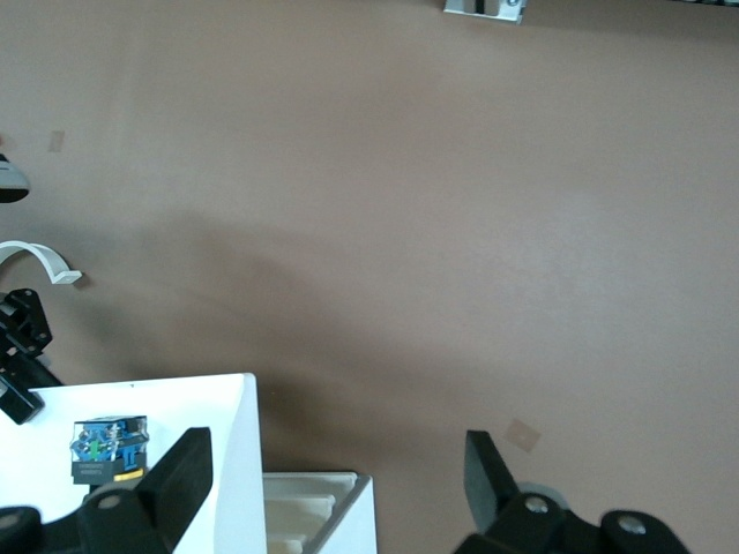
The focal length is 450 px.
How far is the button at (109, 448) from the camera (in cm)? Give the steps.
True size ≈ 3.8 cm
Edge pixels: (107, 419), (112, 480)
Size in the image = √((112 - 107)² + (480 - 419)²) = 61 px
Distance from the camera = focal length · true size / size in the image = 450 · 3.8 / 61 = 28.0 cm
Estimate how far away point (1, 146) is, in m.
0.634
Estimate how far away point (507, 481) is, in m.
0.117
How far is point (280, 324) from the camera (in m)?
0.517
